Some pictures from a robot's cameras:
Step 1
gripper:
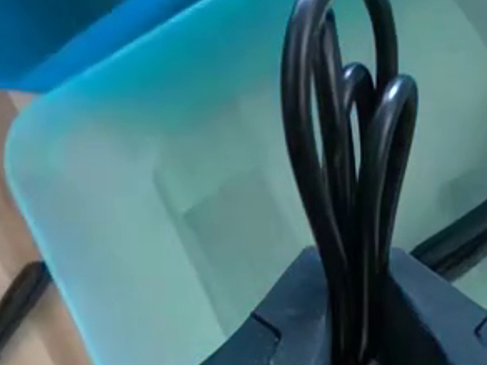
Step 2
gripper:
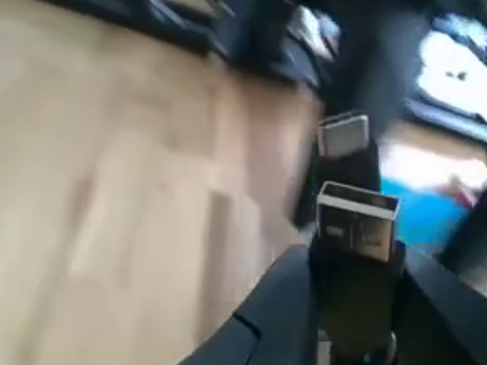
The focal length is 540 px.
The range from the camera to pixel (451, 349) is 6.7 centimeters.
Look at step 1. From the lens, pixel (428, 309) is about 7.4 centimeters away.
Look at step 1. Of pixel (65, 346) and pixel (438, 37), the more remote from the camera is pixel (65, 346).
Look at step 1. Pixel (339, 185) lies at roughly 8.5 centimeters from the camera.
